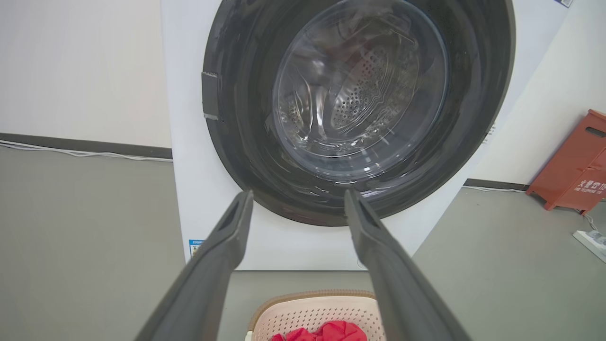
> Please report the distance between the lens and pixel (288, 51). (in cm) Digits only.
32.8
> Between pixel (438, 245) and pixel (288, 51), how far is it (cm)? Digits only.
81.2
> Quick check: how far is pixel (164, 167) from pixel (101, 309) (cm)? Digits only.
56.4
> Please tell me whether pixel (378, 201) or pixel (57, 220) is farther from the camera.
pixel (57, 220)
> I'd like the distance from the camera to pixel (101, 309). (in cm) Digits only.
48.2
